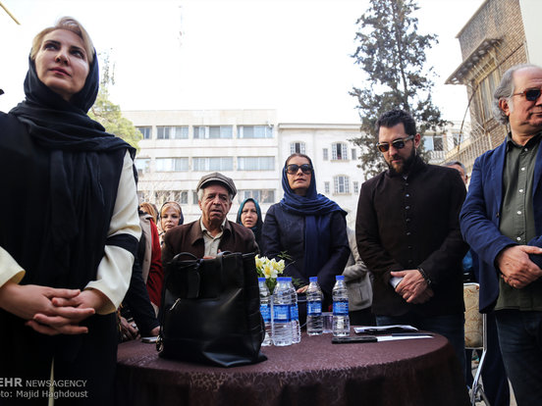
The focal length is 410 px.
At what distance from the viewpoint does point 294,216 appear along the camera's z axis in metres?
3.51

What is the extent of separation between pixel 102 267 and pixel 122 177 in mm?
421

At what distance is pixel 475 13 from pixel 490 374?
1476 centimetres

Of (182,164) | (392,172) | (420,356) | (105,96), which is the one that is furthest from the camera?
(182,164)

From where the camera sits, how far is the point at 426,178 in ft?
9.51

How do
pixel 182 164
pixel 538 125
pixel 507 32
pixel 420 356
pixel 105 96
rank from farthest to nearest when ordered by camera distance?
pixel 182 164
pixel 105 96
pixel 507 32
pixel 538 125
pixel 420 356

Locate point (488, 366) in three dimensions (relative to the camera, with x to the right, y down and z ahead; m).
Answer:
(1.98, 1.49, 3.66)

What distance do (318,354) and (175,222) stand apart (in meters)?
4.36

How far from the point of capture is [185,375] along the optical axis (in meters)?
1.46

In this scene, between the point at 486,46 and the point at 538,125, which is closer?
the point at 538,125

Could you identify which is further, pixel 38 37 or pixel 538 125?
pixel 538 125

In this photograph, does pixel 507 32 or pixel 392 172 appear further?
pixel 507 32

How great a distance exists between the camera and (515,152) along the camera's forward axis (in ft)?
7.46

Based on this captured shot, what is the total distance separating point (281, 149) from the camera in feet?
117

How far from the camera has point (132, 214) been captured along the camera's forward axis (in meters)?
1.82

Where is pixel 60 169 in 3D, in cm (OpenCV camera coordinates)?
(-79, -13, 155)

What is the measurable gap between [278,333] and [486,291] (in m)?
1.18

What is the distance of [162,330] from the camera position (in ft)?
5.81

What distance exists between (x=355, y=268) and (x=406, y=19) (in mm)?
16509

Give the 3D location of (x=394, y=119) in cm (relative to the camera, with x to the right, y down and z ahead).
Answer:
(89, -60, 291)

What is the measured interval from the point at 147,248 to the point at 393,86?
51.3 ft

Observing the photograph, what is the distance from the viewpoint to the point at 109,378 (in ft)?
5.22

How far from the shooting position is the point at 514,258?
1909mm
